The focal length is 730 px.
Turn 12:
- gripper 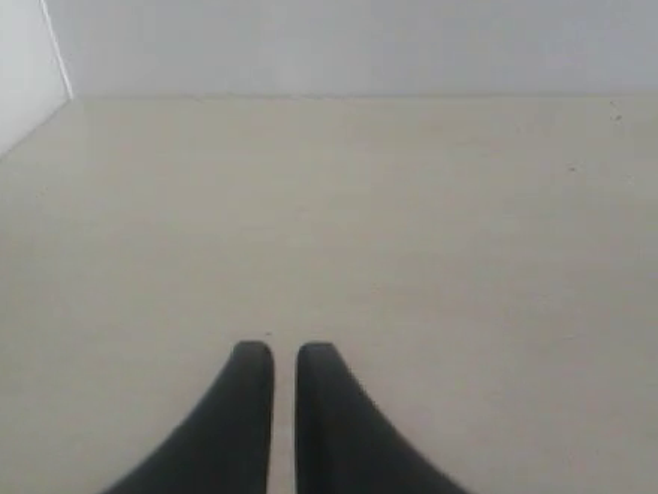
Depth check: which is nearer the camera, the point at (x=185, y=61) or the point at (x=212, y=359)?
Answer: The point at (x=212, y=359).
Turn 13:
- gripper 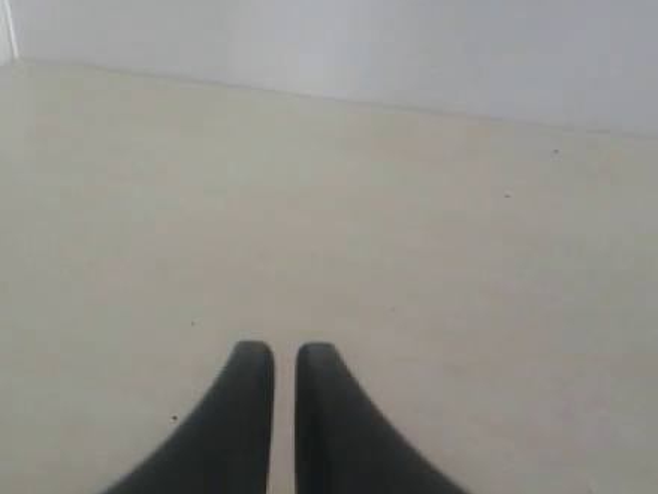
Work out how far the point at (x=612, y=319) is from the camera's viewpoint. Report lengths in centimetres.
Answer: 43.7 centimeters.
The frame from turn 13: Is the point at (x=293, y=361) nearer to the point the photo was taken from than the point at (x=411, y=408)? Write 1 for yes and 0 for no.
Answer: 1
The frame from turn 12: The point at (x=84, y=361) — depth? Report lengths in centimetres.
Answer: 40.8 centimeters.
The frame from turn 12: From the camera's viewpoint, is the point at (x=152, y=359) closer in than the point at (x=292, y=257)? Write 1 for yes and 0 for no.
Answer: 1
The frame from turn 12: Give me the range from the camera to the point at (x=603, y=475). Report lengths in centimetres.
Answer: 32.2 centimeters.
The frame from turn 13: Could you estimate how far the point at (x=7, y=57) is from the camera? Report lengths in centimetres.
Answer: 68.7 centimeters.
